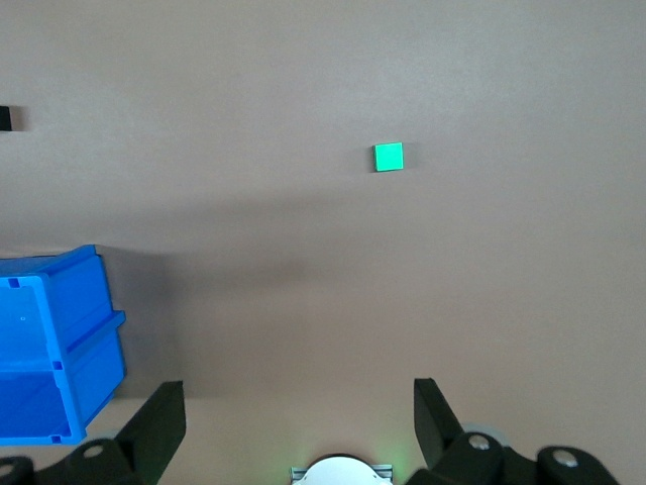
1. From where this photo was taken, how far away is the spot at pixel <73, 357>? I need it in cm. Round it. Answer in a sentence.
The spot at pixel <73, 357> has a depth from the camera of 52 centimeters.
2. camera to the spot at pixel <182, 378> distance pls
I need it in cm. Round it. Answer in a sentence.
The camera sees the spot at pixel <182, 378> at a depth of 67 centimeters.
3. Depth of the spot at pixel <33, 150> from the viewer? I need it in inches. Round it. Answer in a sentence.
The z-distance from the camera to the spot at pixel <33, 150> is 23 inches.
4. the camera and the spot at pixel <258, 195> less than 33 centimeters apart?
no
